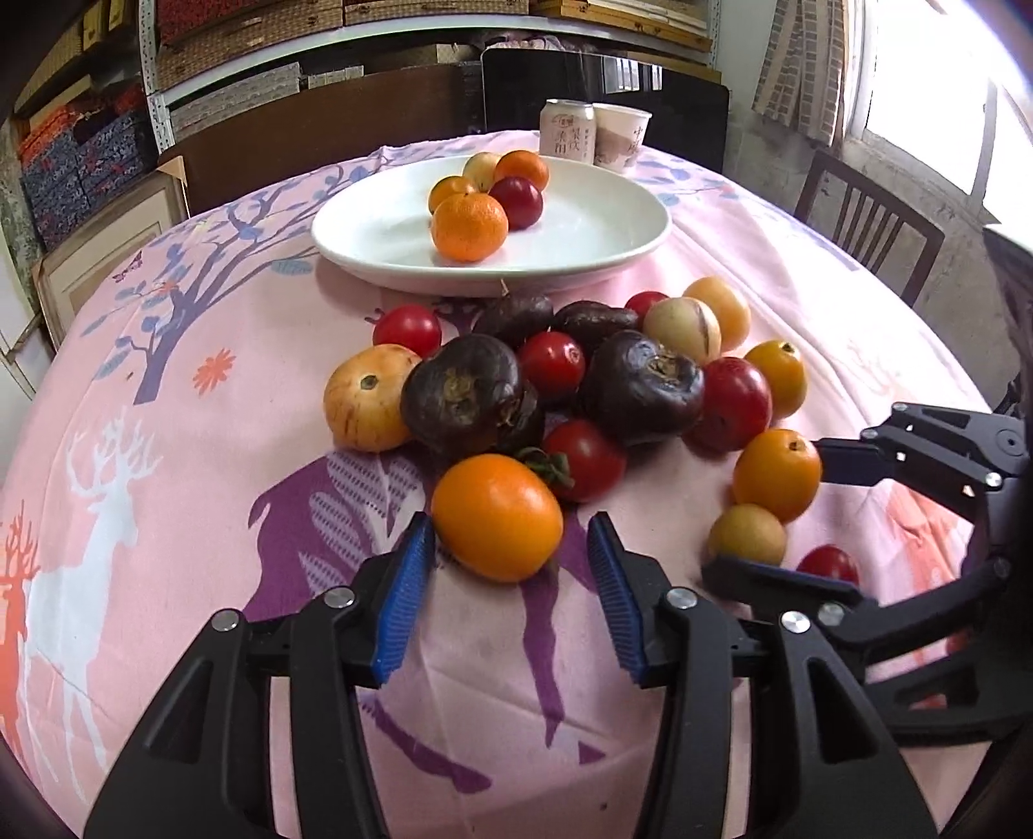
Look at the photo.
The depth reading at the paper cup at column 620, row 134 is 14.0 inches.
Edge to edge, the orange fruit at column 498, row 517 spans 1.6 inches.
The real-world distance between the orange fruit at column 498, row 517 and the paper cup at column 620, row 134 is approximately 18.0 inches.
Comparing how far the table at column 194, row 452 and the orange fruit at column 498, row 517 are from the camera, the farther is the table.
